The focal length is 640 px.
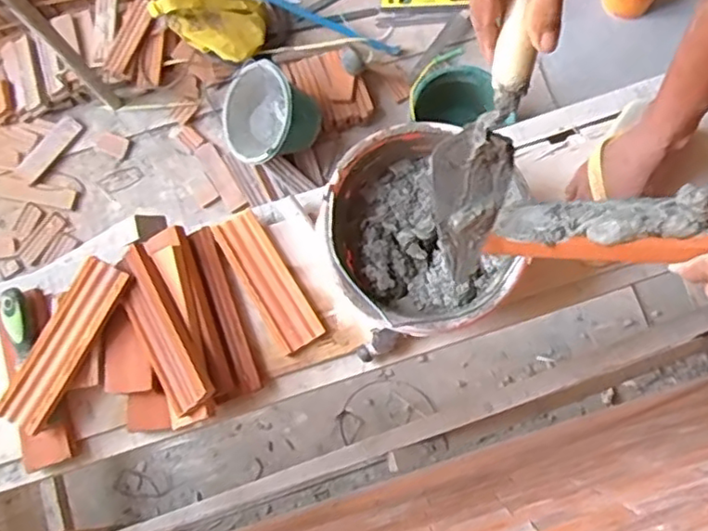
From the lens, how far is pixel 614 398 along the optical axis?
1.788m

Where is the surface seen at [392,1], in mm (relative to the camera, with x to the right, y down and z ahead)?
(123, -842, 2045)

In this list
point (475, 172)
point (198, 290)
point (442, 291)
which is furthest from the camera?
point (198, 290)

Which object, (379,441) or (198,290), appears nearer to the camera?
(198,290)

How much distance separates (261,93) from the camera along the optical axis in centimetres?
188.0

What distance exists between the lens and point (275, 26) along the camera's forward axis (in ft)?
6.675

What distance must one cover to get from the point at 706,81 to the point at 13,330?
887 millimetres

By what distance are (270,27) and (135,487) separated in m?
1.417

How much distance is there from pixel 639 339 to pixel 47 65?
5.959 feet

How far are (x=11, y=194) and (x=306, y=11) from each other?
1062 millimetres

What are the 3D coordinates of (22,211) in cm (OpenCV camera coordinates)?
(-98.1, -16.1, 197.9)

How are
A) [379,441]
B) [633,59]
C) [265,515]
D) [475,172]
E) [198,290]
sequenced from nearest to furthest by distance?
[475,172], [198,290], [379,441], [265,515], [633,59]

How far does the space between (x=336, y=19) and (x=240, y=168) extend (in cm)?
57.8

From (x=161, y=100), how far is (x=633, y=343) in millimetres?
1563

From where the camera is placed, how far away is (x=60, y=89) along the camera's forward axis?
197.9 centimetres

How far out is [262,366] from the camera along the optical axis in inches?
33.74

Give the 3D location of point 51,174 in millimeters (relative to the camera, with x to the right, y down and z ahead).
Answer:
(-904, -274, 1990)

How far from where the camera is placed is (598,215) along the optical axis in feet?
1.644

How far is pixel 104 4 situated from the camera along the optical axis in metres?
1.993

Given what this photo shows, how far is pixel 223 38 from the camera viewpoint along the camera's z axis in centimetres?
184.7

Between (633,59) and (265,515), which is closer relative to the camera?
(265,515)

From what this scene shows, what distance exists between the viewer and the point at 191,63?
1995 mm
